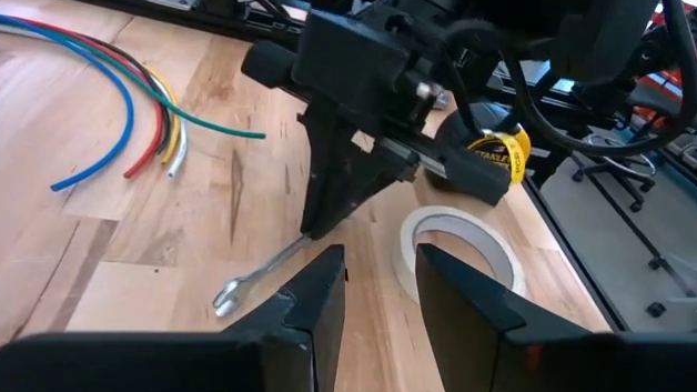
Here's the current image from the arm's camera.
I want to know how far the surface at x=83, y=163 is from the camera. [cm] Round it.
Approximately 25 cm
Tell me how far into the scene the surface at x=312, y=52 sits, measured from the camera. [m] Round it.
Approximately 0.17 m
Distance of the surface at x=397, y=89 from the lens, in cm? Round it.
Approximately 16 cm
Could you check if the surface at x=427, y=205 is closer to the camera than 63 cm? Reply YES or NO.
YES
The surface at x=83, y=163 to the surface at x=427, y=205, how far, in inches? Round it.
Approximately 11 in
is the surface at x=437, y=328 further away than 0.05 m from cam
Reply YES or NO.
YES
